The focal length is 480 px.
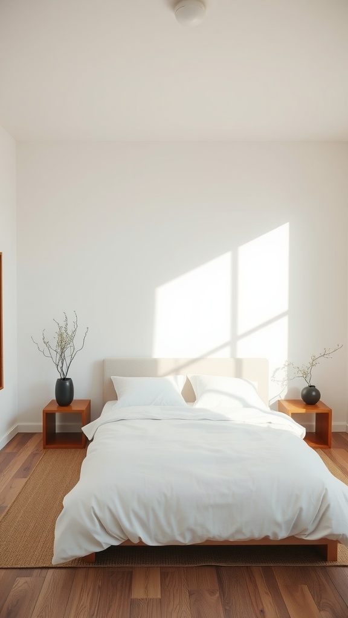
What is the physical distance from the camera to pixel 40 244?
185 inches

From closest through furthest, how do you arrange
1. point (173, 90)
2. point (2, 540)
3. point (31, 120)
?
1. point (2, 540)
2. point (173, 90)
3. point (31, 120)

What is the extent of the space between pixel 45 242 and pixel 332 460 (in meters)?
3.30

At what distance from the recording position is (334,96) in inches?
141

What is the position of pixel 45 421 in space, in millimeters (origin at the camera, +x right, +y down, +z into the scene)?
(-1166, 1019, 4328)

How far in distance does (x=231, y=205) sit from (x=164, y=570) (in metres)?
3.30

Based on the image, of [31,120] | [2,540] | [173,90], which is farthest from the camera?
[31,120]

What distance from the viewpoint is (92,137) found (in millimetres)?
4555

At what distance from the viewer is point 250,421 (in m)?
3.63

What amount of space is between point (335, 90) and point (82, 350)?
315 cm

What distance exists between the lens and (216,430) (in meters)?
3.39

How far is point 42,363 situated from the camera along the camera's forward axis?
4.72 meters

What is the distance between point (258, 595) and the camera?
2.30 meters

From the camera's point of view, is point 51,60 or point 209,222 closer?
point 51,60

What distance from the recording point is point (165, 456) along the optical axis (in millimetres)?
2834

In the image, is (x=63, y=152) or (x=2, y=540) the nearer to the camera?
(x=2, y=540)

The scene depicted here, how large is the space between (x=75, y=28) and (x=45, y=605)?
295 centimetres

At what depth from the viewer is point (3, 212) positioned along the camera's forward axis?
4.31 metres

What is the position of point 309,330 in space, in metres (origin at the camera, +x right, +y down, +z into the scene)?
(1.35, 0.21, 4.76)

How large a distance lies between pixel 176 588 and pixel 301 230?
344 centimetres

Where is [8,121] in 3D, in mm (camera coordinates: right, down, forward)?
(-1427, -1620, 4133)

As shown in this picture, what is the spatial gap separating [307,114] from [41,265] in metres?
2.78
